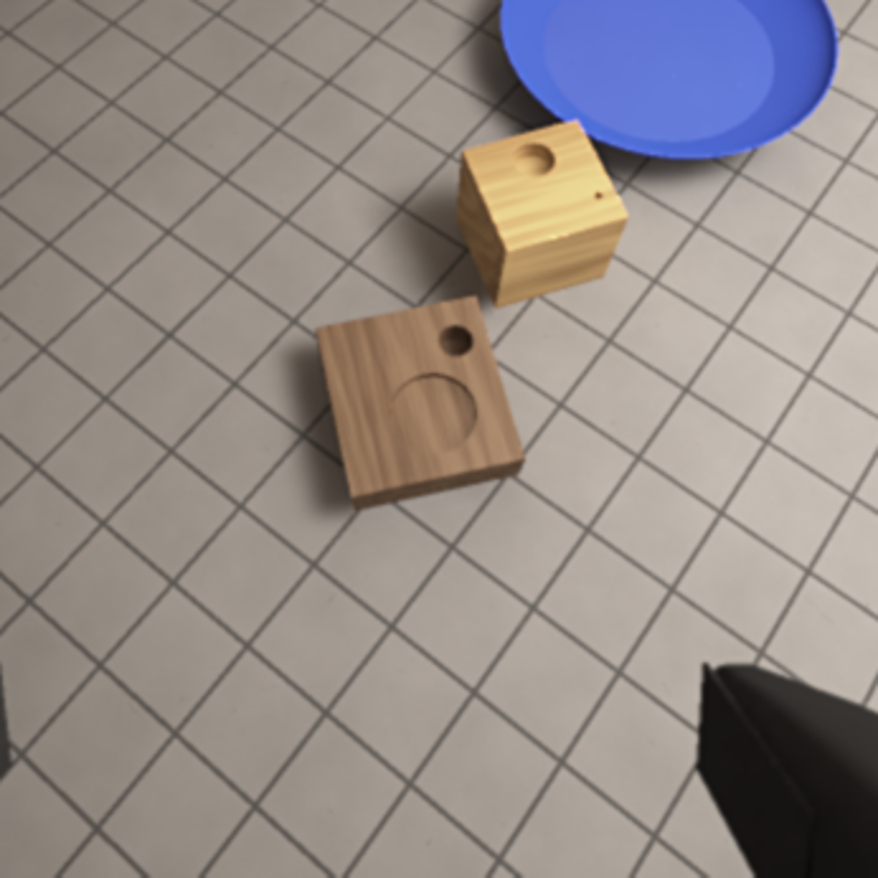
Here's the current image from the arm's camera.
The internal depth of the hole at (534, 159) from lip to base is 0.4 inches.
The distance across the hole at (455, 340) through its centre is 0.7 inches.
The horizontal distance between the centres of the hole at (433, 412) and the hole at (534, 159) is 5.1 inches.
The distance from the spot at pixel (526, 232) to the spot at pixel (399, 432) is 4.3 inches.
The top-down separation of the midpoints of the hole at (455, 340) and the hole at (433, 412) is 1.5 inches.
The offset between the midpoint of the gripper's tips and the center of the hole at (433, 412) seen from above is 5.4 inches.
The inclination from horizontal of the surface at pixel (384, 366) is 0°.
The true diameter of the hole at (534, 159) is 0.8 inches.
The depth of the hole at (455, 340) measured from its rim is 0.5 inches.
